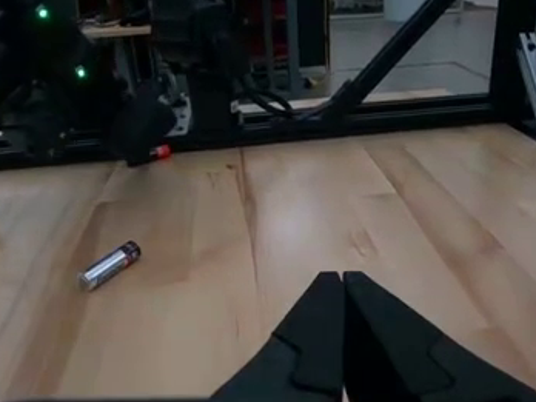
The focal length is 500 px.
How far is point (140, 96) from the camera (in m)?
0.45
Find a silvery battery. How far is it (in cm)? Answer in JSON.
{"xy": [110, 264], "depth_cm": 34.9}
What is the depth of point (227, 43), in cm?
52.4
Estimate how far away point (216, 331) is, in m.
0.30
